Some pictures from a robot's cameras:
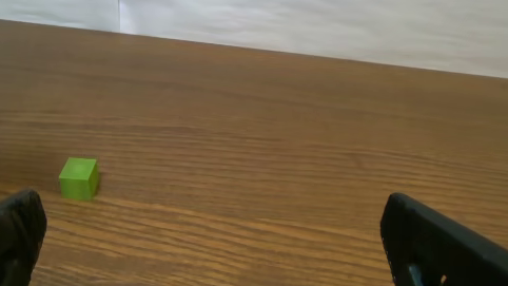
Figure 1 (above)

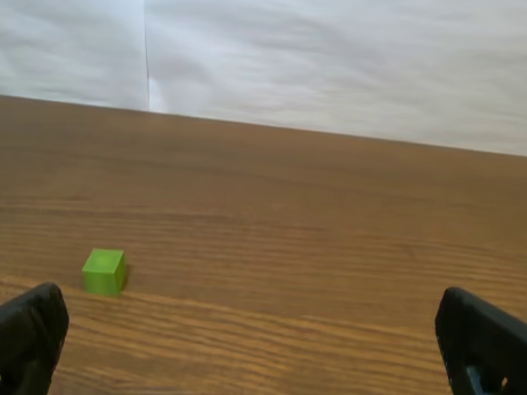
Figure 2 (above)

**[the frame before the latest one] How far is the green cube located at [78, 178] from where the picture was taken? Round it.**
31 cm.

